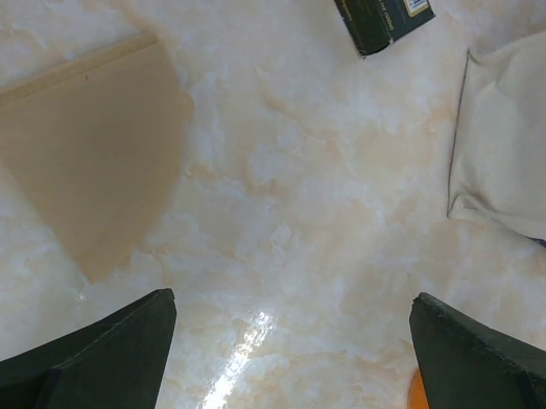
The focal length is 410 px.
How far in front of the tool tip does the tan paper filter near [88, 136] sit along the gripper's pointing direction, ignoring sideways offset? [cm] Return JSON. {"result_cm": 12.7}
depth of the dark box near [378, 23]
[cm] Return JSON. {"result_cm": 27.7}
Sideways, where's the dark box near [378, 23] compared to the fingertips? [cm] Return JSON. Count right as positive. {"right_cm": 5.9}
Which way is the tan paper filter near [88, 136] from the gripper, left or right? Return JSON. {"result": "left"}
